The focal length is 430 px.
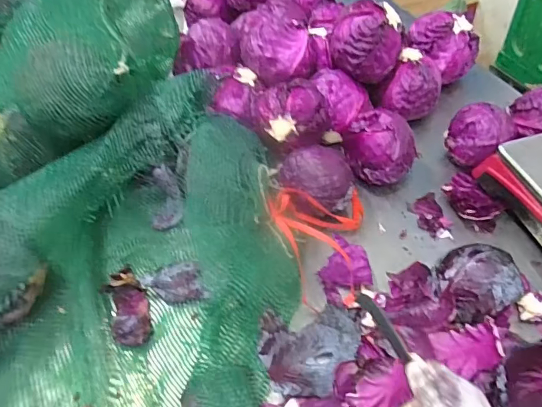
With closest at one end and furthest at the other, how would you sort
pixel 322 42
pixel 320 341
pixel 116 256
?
pixel 320 341, pixel 116 256, pixel 322 42

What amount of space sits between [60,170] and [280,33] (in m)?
0.390

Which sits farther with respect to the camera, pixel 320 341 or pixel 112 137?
pixel 112 137

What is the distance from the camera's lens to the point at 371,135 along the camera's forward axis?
645 millimetres

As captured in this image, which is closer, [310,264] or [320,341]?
[320,341]

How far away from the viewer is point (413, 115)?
759 millimetres

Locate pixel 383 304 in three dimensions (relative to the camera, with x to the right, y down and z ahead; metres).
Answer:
(0.145, 0.129, 0.551)

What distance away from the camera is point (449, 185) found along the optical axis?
0.663 meters

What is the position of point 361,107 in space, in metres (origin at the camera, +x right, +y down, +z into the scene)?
(0.151, -0.160, 0.718)

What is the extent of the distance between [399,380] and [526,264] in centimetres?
28.5

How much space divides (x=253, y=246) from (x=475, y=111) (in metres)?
0.401

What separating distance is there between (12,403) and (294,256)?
37.2 centimetres

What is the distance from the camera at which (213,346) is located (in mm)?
485

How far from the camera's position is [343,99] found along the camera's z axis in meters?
0.710

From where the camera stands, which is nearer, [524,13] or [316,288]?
[316,288]

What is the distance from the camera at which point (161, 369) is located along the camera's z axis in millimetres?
529

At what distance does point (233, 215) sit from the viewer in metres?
0.522

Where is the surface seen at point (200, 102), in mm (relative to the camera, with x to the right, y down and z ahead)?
(-109, -157, 684)

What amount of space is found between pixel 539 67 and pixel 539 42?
0.252 ft

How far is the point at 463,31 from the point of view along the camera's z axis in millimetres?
778

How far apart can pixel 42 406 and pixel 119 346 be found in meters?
0.105

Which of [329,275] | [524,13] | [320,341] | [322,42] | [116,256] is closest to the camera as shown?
[320,341]

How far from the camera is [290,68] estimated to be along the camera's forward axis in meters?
0.703
